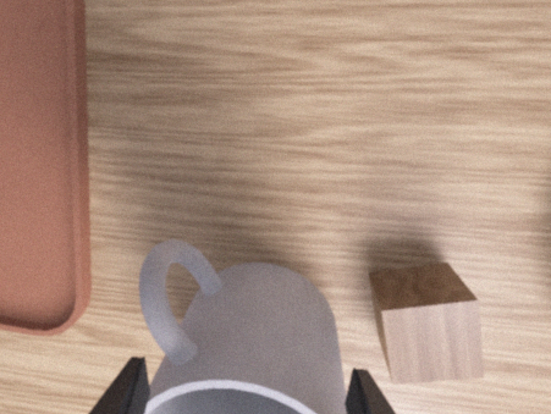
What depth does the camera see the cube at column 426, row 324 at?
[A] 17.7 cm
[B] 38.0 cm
[A]
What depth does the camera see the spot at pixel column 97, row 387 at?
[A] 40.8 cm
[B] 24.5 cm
[B]
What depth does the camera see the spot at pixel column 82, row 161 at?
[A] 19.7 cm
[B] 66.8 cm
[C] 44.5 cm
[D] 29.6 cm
[A]
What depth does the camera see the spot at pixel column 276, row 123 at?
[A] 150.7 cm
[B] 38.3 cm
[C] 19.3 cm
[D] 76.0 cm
[C]
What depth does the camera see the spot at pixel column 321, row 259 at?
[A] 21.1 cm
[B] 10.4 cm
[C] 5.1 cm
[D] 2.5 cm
[A]
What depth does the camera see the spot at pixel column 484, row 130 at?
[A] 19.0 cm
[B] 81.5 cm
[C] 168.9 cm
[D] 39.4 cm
[A]
